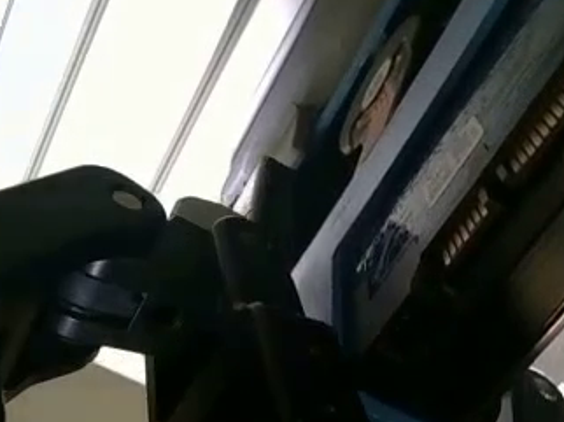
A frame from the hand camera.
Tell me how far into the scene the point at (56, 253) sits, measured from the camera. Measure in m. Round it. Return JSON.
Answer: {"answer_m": 0.09}
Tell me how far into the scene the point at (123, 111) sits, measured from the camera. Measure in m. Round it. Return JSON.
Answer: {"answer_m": 0.24}
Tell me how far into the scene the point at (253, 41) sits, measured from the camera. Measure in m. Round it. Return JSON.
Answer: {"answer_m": 0.23}
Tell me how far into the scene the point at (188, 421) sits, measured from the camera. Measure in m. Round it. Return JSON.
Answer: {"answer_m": 0.09}
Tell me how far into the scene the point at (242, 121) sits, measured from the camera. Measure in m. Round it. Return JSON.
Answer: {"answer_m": 0.24}
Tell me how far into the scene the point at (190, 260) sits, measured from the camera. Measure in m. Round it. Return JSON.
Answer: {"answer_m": 0.11}
